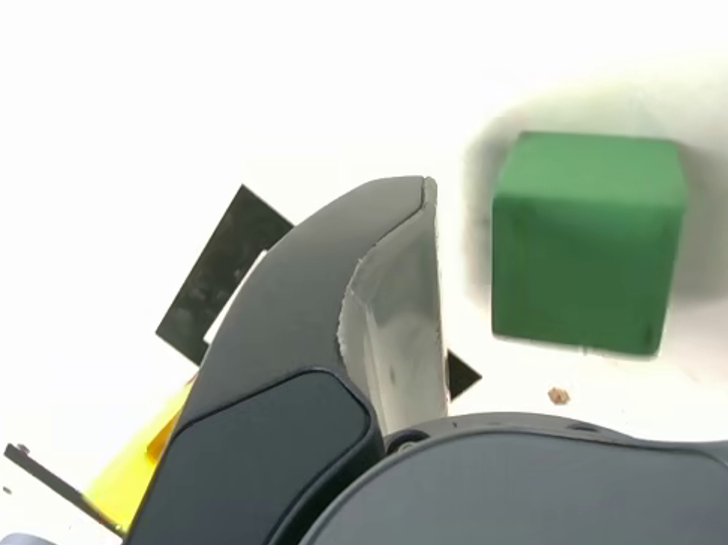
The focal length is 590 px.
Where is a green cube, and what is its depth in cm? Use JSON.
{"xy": [587, 241], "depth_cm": 12.6}
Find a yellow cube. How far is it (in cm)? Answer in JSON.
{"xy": [143, 454], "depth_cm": 14.8}
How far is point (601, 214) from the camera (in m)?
0.12
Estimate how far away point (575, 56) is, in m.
0.15
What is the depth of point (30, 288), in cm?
26.3
